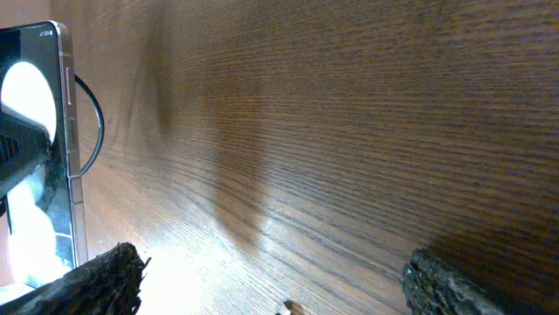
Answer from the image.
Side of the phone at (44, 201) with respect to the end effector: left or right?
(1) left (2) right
(1) left

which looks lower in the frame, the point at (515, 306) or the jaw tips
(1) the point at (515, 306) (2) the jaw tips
(1) the point at (515, 306)

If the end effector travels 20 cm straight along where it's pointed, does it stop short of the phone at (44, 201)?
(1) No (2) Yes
(1) No

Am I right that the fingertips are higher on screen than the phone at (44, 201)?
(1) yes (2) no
(2) no

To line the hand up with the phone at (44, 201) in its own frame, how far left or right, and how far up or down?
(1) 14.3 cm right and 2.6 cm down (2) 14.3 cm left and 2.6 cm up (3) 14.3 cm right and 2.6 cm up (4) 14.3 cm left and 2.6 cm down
(4) 14.3 cm left and 2.6 cm down

